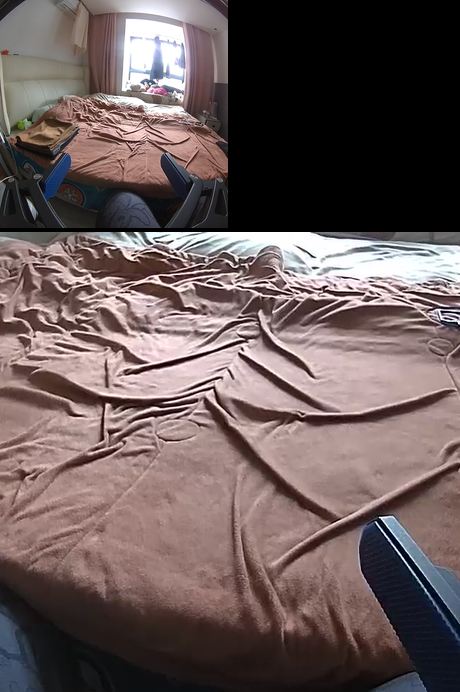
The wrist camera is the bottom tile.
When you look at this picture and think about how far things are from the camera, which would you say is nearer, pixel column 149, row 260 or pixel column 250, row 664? Pixel column 250, row 664.
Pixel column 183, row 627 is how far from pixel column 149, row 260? Approximately 931 mm.
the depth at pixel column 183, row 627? Approximately 300 mm.
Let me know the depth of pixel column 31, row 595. Approximately 324 mm.
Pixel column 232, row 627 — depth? Approximately 295 mm.
